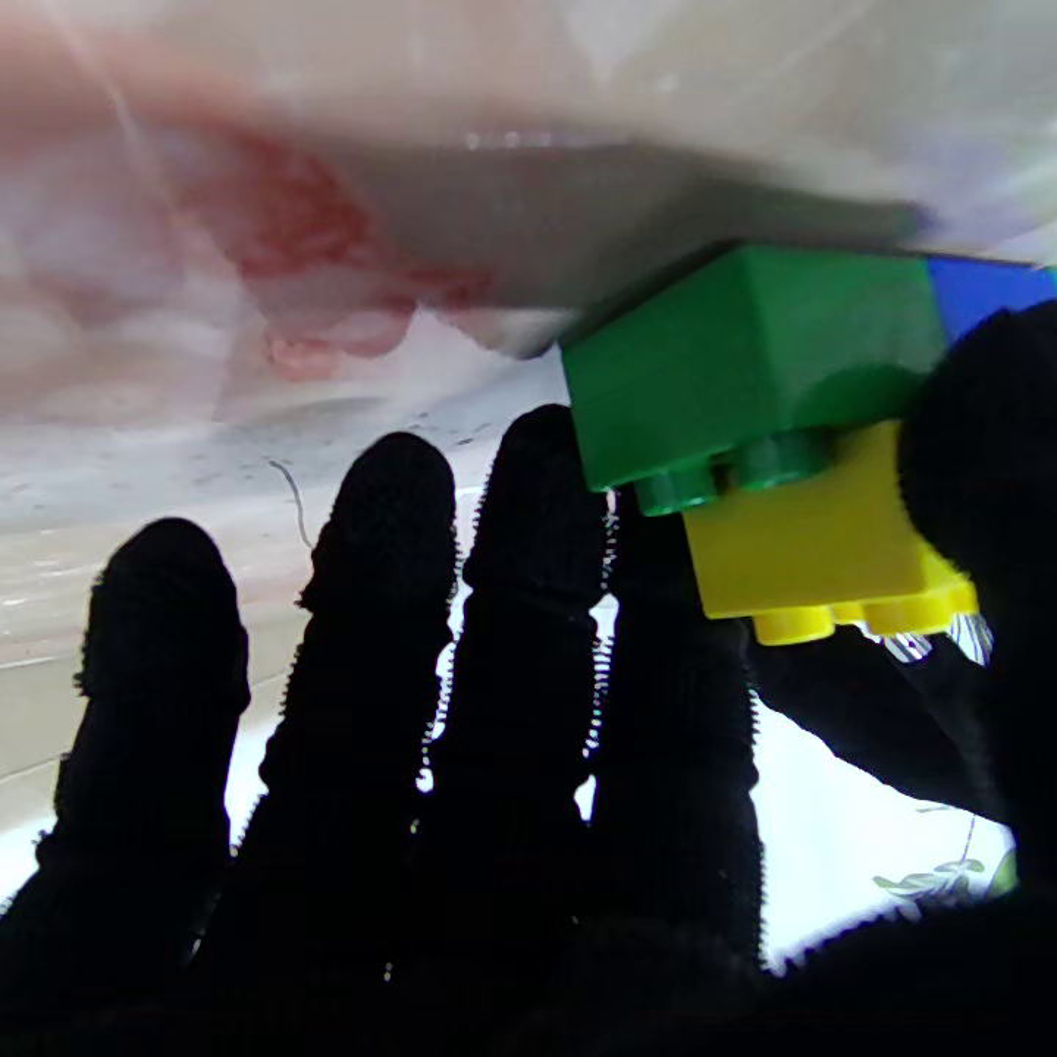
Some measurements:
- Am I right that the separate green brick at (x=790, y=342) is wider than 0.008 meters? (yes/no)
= Yes
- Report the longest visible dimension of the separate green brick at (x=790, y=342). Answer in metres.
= 0.041
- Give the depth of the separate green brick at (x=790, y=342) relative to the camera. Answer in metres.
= 0.078
